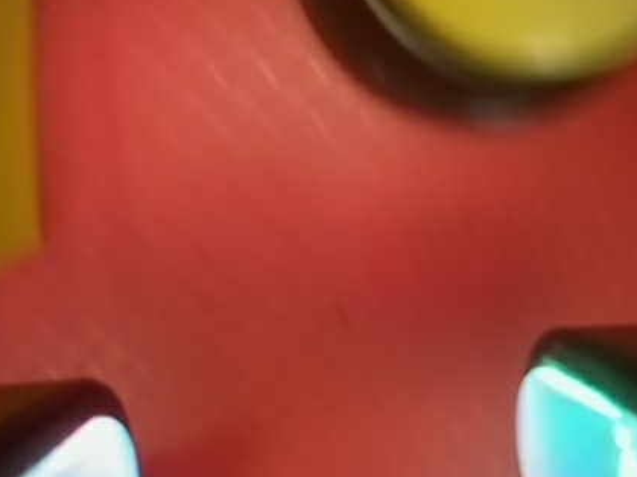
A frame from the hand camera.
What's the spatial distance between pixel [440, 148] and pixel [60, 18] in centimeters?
9.1 cm

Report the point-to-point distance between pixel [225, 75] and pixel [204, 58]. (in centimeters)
0.6 cm

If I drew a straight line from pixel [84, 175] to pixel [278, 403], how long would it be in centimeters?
7.2 cm

